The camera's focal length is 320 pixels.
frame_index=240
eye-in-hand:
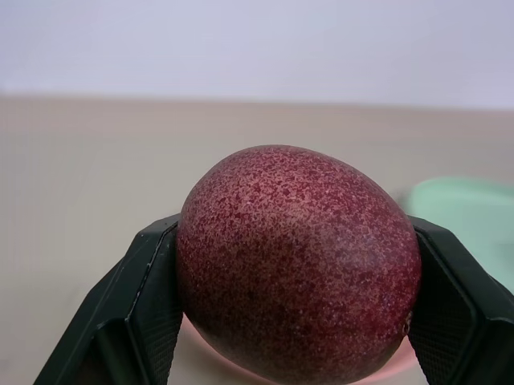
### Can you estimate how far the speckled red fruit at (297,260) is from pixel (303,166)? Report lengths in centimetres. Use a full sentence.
The distance from pixel (303,166) to the speckled red fruit at (297,260) is 2 centimeters.

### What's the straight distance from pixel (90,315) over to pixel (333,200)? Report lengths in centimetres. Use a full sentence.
The 3D distance between pixel (90,315) and pixel (333,200) comes to 5 centimeters.

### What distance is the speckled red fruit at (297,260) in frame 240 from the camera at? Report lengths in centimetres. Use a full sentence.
The speckled red fruit at (297,260) in frame 240 is at a depth of 6 centimeters.

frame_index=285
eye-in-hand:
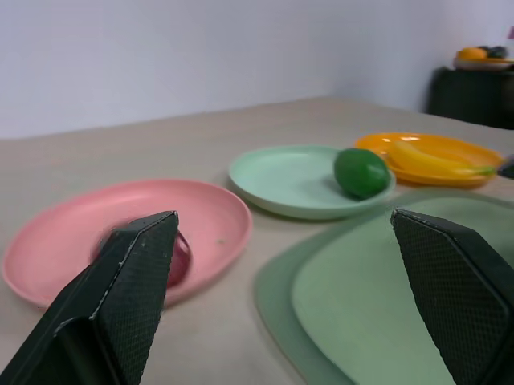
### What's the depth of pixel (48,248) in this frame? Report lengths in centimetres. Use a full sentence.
The camera sees pixel (48,248) at a depth of 27 centimeters.

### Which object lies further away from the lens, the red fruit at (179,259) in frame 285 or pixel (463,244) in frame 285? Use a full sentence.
In terms of distance to the camera, between the red fruit at (179,259) in frame 285 and pixel (463,244) in frame 285 the larger belongs to the red fruit at (179,259) in frame 285.

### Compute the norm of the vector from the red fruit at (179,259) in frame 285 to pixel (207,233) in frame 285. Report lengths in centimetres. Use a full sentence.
As the crow flies, the red fruit at (179,259) in frame 285 to pixel (207,233) in frame 285 is 6 centimeters.

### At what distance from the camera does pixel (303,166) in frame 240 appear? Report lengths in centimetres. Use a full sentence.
The camera sees pixel (303,166) in frame 240 at a depth of 7 centimeters.

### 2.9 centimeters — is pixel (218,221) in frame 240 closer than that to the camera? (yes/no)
No

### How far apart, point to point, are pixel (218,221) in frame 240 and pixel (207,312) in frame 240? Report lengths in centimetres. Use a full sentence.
The distance separating pixel (218,221) in frame 240 and pixel (207,312) in frame 240 is roughly 2 centimeters.

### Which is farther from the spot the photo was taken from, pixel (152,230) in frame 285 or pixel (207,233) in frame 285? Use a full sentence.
Of pixel (152,230) in frame 285 and pixel (207,233) in frame 285, the more distant from the viewpoint is pixel (207,233) in frame 285.

